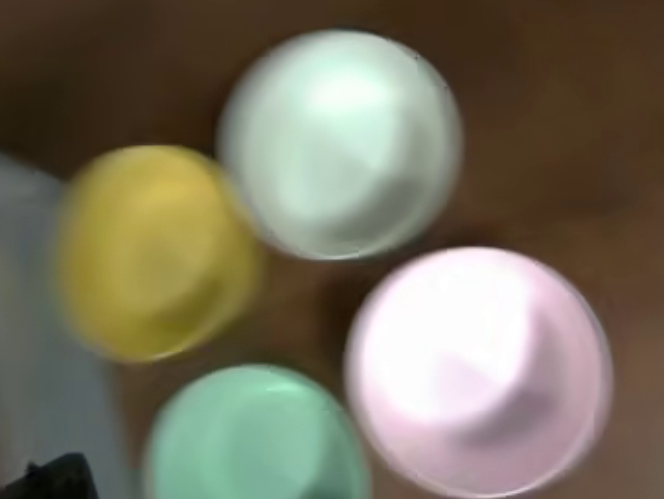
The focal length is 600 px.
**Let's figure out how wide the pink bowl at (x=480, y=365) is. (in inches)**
4.9 inches

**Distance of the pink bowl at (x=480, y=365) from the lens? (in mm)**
327 millimetres

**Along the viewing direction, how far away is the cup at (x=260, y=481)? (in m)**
0.353 metres

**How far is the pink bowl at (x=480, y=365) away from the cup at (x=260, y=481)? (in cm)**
14.8 centimetres

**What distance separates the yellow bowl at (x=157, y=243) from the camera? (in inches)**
14.8 inches

